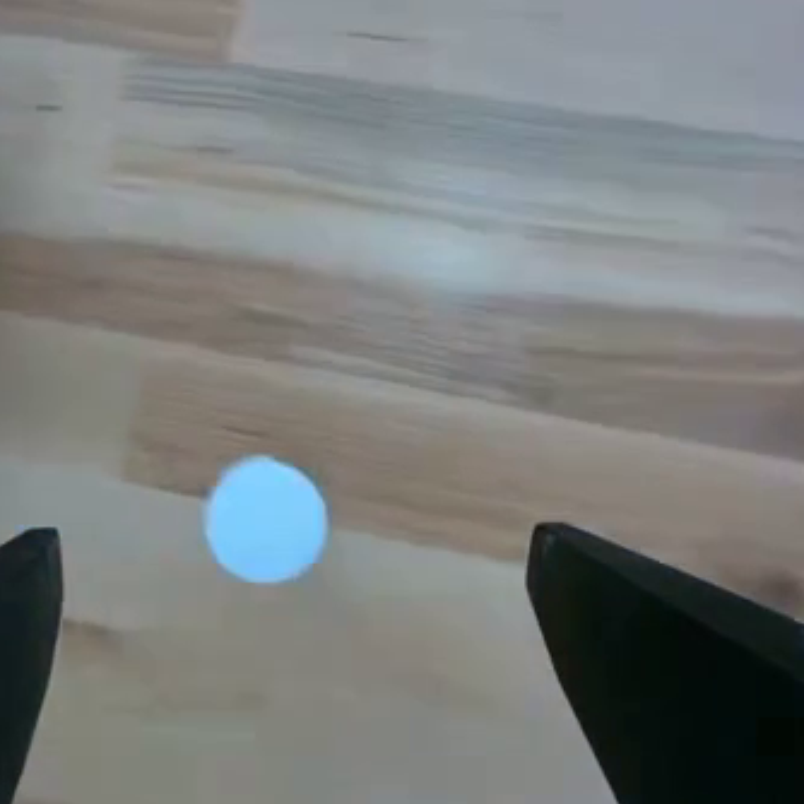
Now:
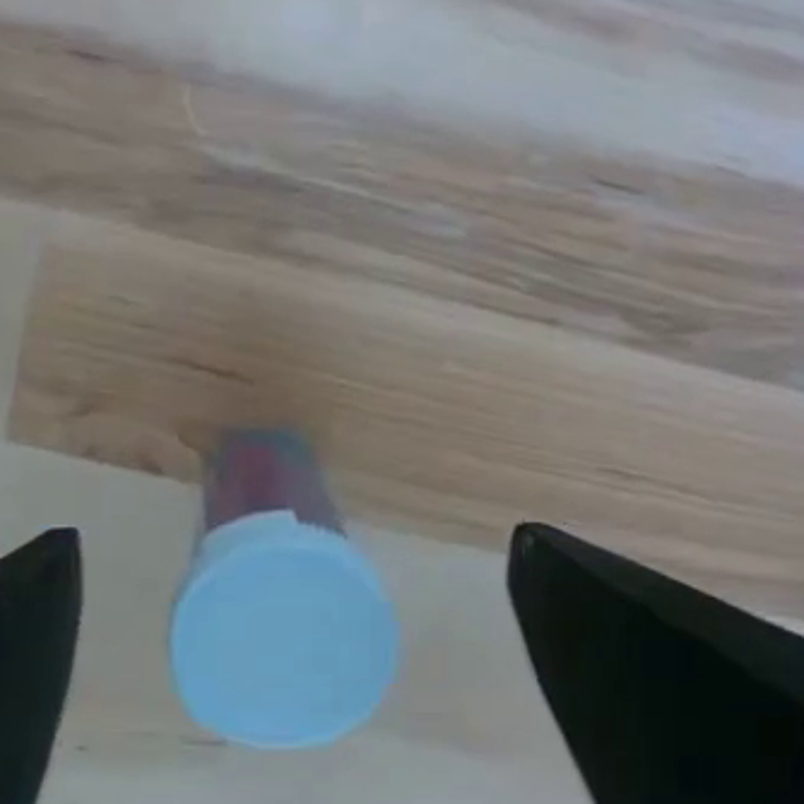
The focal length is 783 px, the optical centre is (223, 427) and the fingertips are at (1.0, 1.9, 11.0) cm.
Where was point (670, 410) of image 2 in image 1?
[548, 448]
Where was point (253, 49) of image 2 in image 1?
[268, 248]
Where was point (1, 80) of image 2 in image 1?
[124, 272]
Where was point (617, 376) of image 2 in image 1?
[509, 426]
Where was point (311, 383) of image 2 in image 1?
[312, 439]
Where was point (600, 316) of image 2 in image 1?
[490, 388]
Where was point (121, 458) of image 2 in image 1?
[190, 490]
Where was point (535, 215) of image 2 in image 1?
[444, 329]
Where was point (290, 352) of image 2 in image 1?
[297, 420]
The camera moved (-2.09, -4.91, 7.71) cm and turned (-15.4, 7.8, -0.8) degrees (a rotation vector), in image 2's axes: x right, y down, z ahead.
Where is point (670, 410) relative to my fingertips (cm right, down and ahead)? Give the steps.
Match in image 1: (548, 448)
Lens distortion: small
With the camera's turn undone = (548, 448) rotated by (15.4, -7.8, 0.8) degrees = (437, 241)
Shift in x = 437 - 670 = -233 px
Pixels from centre = 437 - 223 = 214 px
Depth = (focal length * move right - pixels from centre * move ahead) / shift = (783 * (-2.09) - 214 * 7.71) / (-233) = (-1636.47 - 1649.94) / (-233) = -3286.41 / (-233) = 14.1 cm
Right of the camera = (x - centre x) * depth / focal length = (670 - 223) * 14.1 / 783 = 8.0 cm
Down from the camera = (y - centre y) * depth / focal length = (410 - 427) * 14.1 / 783 = -0.3 cm
Offset = (right, down, depth) - fingertips = (8.0, -0.3, 14.1) - (1.0, 1.9, 11.0) = (7.0, -2.2, 3.1) cm
Is that point where the fingertips would close? no
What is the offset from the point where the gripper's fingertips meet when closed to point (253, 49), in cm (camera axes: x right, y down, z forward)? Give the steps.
Match in image 1: (268, 248)
Lens distortion: small
With the camera's turn undone = (268, 248) rotated by (15.4, -7.8, 0.8) degrees = (164, 5)
Shift in x = 164 - 253 = -89 px
Pixels from centre = 164 - 223 = -59 px
Depth = (focal length * move right - pixels from centre * move ahead) / shift = (783 * (-2.09) - (-59) * 7.71) / (-89) = (-1636.47 - (-454.89)) / (-89) = -1181.58 / (-89) = 13.3 cm
Right of the camera = (x - centre x) * depth / focal length = (253 - 223) * 13.3 / 783 = 0.5 cm
Down from the camera = (y - centre y) * depth / focal length = (49 - 427) * 13.3 / 783 = -6.4 cm
Offset = (right, down, depth) - fingertips = (0.5, -6.4, 13.3) - (1.0, 1.9, 11.0) = (-0.5, -8.3, 2.3) cm
Is that point where the fingertips would close? no
